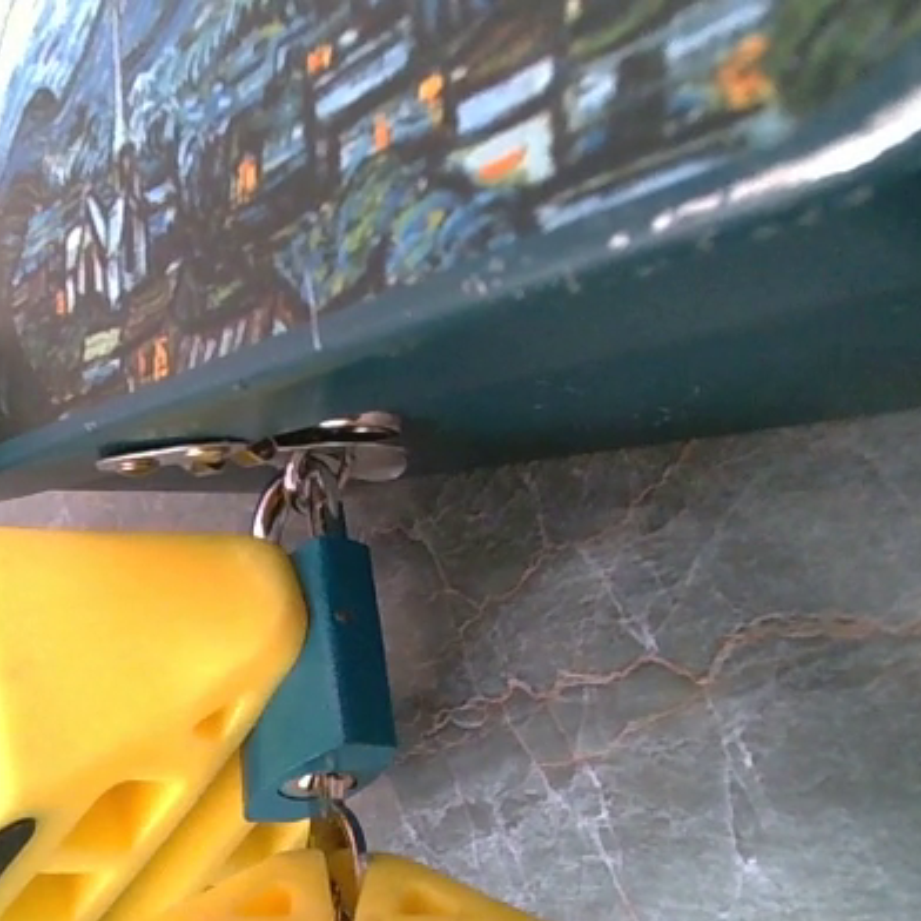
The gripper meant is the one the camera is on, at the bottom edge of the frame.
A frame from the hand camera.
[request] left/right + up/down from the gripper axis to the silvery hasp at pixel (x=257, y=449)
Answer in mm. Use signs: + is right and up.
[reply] (-10, 40)
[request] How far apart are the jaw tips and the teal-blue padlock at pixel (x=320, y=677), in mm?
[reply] 23
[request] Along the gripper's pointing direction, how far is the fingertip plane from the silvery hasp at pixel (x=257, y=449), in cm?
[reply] 2.5
